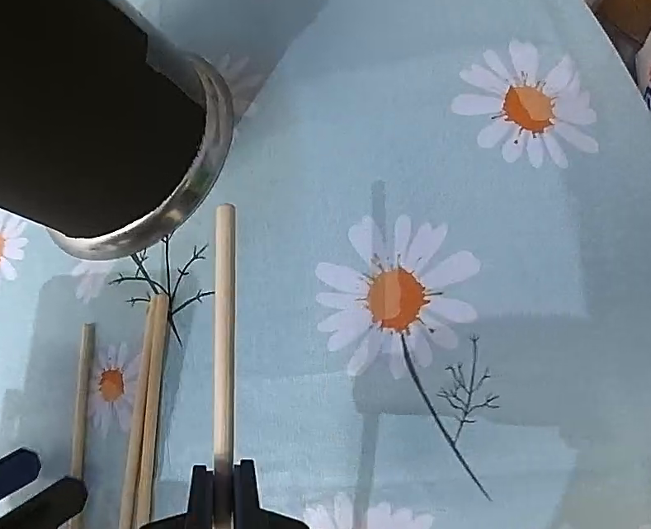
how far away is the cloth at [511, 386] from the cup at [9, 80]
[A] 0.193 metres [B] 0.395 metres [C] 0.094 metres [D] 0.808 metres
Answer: [A]
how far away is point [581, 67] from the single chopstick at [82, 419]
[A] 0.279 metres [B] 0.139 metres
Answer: [A]
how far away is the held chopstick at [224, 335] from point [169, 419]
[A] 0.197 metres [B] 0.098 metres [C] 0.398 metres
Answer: [B]
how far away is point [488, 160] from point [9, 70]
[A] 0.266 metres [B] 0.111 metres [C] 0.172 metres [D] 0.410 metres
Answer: [C]
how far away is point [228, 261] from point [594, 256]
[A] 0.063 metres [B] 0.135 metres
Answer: [B]
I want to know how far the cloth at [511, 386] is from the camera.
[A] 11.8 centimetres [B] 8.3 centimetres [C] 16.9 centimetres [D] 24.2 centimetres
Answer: [C]
